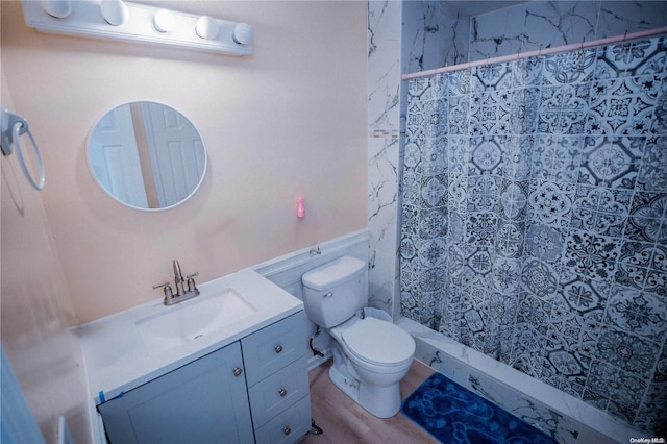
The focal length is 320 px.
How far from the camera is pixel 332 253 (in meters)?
2.15

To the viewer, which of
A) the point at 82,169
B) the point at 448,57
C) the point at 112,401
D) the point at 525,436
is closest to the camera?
the point at 112,401

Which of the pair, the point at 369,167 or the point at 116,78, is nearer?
the point at 116,78

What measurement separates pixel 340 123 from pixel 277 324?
1.29 metres

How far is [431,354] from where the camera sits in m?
2.17

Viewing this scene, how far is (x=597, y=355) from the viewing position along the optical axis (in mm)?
1589

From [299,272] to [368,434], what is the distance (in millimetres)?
975

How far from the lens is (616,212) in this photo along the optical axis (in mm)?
1416

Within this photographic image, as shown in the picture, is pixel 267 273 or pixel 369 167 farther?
pixel 369 167

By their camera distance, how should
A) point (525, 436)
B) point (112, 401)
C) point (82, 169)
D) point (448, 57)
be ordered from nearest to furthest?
point (112, 401) < point (82, 169) < point (525, 436) < point (448, 57)

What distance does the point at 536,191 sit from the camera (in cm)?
165

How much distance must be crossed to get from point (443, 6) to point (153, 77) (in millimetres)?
1846

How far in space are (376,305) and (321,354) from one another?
0.56 m

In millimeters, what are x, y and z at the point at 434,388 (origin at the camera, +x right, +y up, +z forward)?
(643, -1062, 2033)

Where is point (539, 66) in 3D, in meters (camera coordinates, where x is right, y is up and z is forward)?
(0.98, 0.74, 1.51)

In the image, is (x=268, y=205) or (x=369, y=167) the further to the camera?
(x=369, y=167)

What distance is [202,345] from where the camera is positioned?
119 cm

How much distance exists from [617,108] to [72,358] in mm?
2218

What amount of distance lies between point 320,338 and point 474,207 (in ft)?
4.38

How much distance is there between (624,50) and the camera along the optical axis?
4.21ft

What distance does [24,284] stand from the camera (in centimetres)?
63

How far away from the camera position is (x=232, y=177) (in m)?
1.63

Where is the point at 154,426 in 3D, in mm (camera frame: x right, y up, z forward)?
(-624, -715, 1110)
